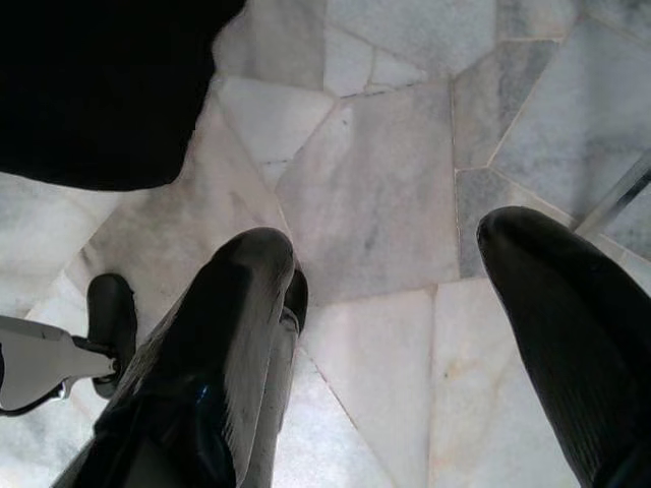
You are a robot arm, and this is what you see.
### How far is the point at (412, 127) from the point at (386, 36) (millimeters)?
152 millimeters

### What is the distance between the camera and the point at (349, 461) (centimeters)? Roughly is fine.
64 centimeters

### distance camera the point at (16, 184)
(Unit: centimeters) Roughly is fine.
65 centimeters

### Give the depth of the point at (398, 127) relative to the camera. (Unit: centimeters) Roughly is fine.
64 centimeters

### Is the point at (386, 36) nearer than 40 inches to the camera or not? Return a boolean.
true

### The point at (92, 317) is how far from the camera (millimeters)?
613 millimeters

